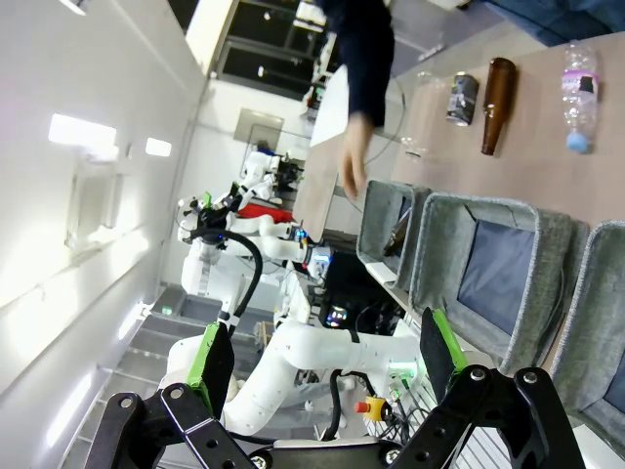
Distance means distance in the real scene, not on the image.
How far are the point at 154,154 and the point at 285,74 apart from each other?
3.24 m

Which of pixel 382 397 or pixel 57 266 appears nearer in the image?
pixel 382 397

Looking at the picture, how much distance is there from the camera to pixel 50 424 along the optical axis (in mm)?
2087

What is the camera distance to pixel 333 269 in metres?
2.07

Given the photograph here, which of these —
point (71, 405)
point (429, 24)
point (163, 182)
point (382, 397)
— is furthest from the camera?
point (163, 182)

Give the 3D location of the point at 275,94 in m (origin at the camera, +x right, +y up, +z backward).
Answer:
(-0.698, 2.776, -6.291)

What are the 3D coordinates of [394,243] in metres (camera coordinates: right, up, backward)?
(0.223, -0.006, -0.961)

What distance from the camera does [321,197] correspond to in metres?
2.09

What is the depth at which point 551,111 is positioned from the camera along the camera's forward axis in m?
0.46

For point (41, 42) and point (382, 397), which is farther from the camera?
point (41, 42)

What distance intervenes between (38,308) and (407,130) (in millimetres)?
2506

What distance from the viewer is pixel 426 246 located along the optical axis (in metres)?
0.63

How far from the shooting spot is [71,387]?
8.426 ft

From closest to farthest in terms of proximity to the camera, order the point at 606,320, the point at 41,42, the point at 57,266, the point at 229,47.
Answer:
the point at 606,320 → the point at 41,42 → the point at 57,266 → the point at 229,47

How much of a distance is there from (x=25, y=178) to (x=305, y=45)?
5975 millimetres

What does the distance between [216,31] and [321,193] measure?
532.9cm

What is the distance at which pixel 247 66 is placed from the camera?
6126 millimetres

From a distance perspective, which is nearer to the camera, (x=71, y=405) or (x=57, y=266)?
(x=57, y=266)

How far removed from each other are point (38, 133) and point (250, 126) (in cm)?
482.8

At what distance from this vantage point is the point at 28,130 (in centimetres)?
158.1

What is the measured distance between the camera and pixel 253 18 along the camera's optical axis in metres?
5.94

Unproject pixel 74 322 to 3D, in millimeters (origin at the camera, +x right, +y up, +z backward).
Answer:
(-2155, -735, -2650)

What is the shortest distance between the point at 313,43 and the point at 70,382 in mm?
6786
